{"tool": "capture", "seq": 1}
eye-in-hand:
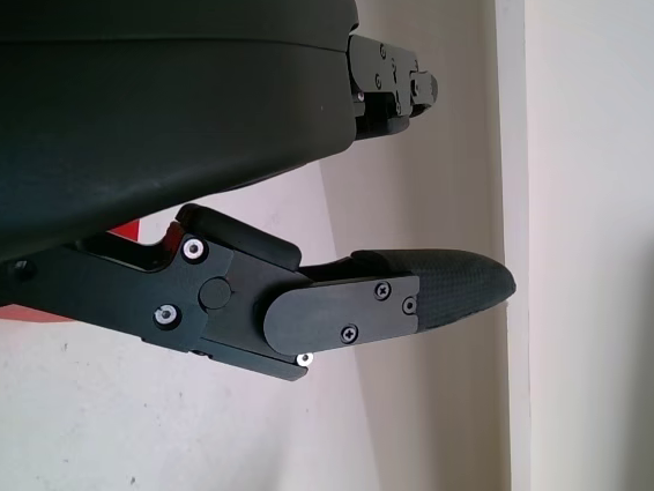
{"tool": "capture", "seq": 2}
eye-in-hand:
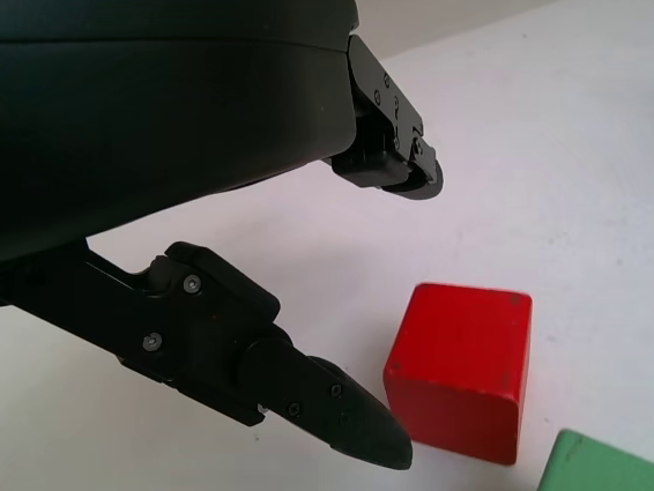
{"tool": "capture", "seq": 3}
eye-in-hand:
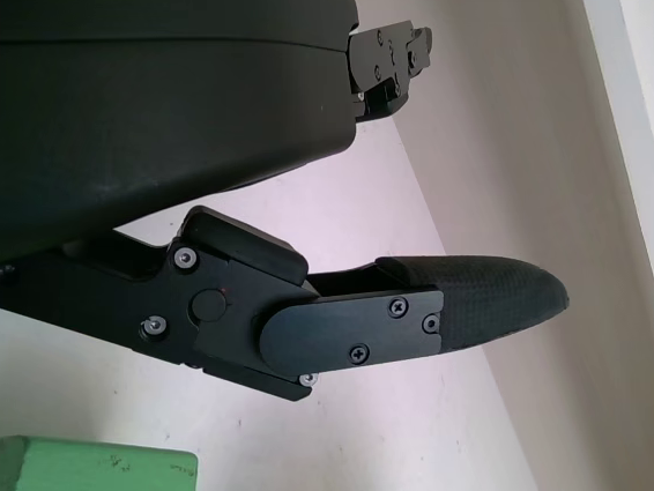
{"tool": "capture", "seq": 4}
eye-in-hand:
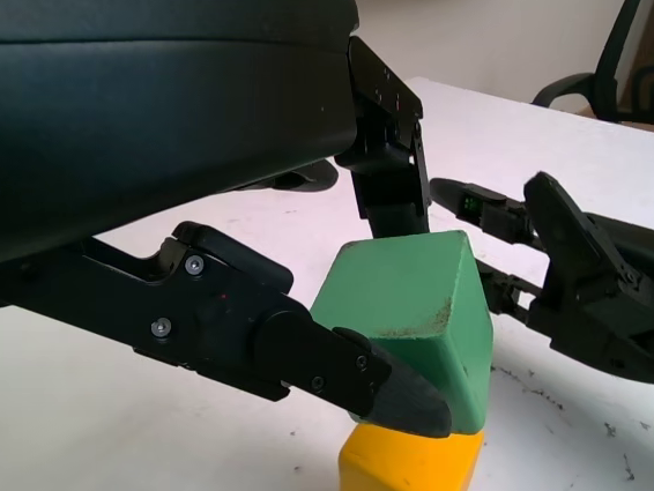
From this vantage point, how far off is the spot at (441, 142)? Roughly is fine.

595 mm

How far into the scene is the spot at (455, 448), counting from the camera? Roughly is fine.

186 mm

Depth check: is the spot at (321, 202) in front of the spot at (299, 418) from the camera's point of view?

No

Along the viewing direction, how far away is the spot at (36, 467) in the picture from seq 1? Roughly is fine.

174 mm

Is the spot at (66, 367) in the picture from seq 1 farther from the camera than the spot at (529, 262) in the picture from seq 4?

No

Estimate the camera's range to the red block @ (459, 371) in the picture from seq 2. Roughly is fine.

165 mm

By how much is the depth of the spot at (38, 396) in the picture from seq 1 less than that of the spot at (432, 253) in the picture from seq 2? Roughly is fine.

110 mm

